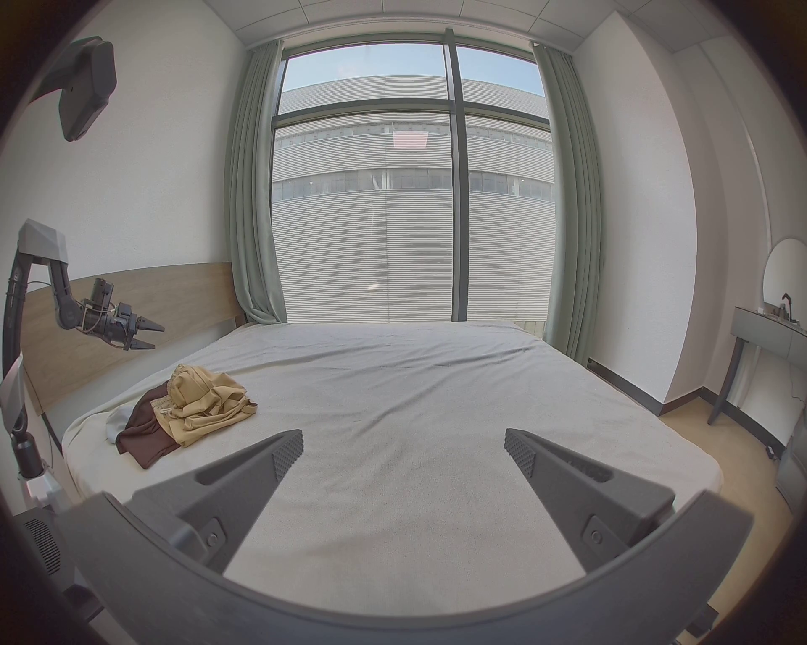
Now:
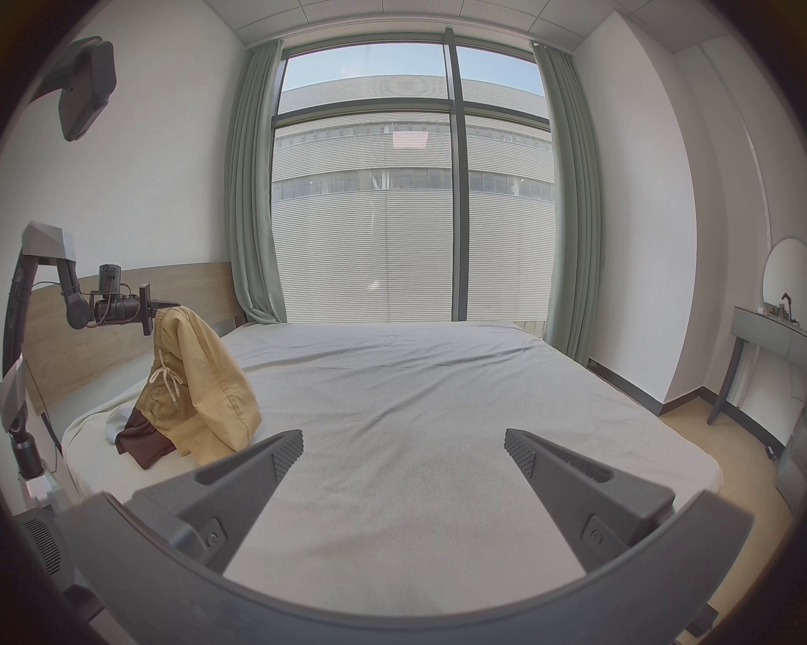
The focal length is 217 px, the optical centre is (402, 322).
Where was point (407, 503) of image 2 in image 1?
[407, 503]
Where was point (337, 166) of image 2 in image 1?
[337, 166]
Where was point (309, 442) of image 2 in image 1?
[309, 442]
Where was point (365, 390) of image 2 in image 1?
[365, 390]
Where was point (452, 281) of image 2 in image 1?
[453, 282]
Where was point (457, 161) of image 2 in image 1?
[458, 161]
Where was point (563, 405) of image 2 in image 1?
[563, 405]
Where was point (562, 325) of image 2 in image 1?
[562, 325]
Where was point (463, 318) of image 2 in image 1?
[463, 318]
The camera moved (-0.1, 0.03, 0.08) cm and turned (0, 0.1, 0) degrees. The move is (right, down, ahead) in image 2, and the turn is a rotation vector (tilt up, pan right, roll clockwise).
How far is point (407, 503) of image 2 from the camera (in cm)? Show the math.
Match in image 1: (407, 503)
Lens distortion: too large to triangulate
Depth by eye ≈ 31.1 cm
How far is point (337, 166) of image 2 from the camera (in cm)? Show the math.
Match in image 1: (337, 166)
Lens distortion: too large to triangulate
Depth by eye ≈ 134.5 cm
